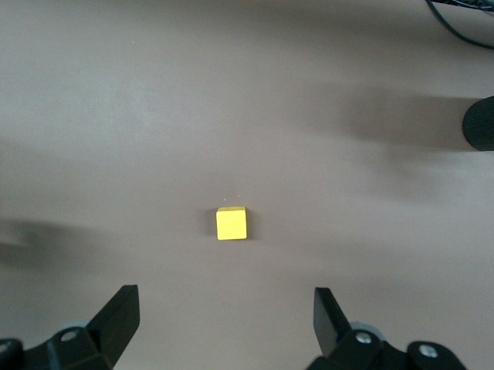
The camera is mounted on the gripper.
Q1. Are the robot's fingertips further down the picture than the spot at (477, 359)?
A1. no

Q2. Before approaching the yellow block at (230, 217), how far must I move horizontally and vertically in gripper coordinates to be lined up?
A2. left by 1.7 centimetres, then down by 3.4 centimetres

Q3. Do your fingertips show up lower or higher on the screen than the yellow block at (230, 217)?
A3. lower

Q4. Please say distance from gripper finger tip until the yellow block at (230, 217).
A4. 34.4 centimetres

